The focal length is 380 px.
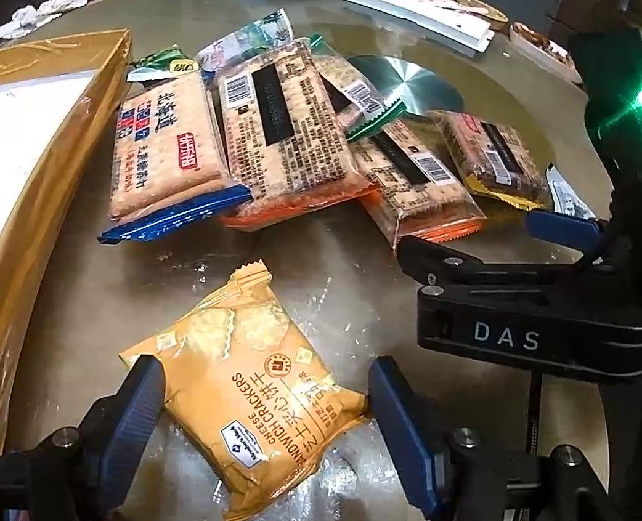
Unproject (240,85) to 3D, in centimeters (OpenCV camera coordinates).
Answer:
(-4.2, -9.7, 19.0)

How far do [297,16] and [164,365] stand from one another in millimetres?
457

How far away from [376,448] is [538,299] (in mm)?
104

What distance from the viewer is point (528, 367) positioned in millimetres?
97

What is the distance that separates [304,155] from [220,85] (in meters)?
0.08

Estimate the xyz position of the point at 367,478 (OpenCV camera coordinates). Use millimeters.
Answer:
(24, 98, 152)

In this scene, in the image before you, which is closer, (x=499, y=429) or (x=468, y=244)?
(x=499, y=429)

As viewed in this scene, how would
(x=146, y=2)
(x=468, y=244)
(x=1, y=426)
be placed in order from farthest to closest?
(x=146, y=2) > (x=468, y=244) > (x=1, y=426)

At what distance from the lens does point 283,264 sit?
0.692 feet

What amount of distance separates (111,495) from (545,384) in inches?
9.03

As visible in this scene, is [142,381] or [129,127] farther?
[129,127]

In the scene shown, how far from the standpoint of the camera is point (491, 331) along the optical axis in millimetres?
101

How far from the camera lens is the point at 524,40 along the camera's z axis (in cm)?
58.6

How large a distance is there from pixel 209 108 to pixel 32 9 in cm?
57.0

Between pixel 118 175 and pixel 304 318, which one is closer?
pixel 118 175

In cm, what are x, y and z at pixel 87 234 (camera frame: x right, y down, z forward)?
(-13.9, -1.6, 19.6)

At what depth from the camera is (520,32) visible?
595 mm

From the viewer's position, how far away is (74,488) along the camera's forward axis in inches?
2.10

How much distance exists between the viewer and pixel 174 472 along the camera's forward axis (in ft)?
0.45

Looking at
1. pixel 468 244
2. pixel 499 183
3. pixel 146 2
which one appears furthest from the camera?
pixel 146 2

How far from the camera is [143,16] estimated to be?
1.301ft

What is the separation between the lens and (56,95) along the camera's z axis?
21.8cm

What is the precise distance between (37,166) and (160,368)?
10.3cm
